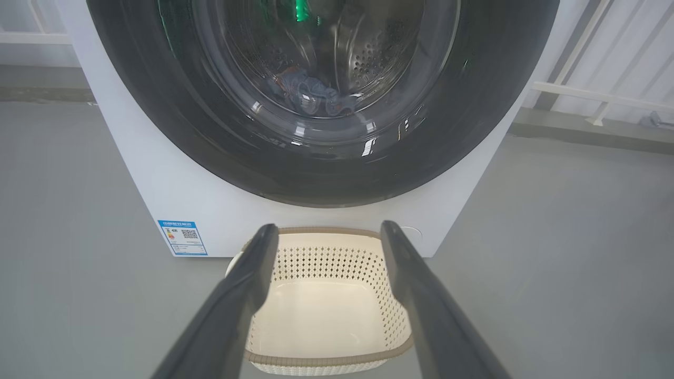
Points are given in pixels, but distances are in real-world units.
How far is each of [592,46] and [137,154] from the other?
5.533ft

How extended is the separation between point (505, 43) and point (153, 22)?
370mm

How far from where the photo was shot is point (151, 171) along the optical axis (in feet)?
1.241

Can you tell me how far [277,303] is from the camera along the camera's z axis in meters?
0.490

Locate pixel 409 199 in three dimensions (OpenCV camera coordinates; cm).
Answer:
(13.1, 2.8, 45.8)

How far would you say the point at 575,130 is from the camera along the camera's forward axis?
3.826 ft

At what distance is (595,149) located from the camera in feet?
3.835

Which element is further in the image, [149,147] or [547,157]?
[547,157]

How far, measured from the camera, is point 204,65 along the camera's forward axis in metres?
0.300

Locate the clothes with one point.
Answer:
(308,95)

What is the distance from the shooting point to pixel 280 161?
355mm

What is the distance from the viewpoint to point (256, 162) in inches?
13.70

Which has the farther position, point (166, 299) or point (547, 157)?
point (547, 157)

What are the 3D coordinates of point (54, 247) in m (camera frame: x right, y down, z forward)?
(-0.596, 0.135, 0.508)

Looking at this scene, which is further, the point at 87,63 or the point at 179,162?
the point at 179,162

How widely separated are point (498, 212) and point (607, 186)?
583 mm

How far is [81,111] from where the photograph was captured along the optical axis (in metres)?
0.849

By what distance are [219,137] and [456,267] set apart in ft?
1.843
